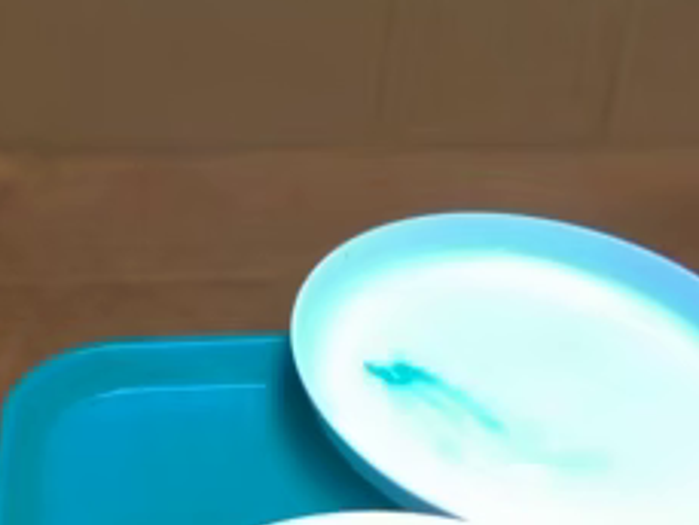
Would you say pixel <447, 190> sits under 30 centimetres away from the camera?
Nope.

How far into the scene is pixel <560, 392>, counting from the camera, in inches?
Approximately 15.9 inches.

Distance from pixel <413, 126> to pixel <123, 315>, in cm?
Approximately 26.9 centimetres.

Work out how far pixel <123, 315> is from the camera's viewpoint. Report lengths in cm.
Approximately 43.9 centimetres.

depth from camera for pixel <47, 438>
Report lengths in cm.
Approximately 35.7 centimetres.

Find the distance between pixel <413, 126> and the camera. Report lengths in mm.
Approximately 642 millimetres.

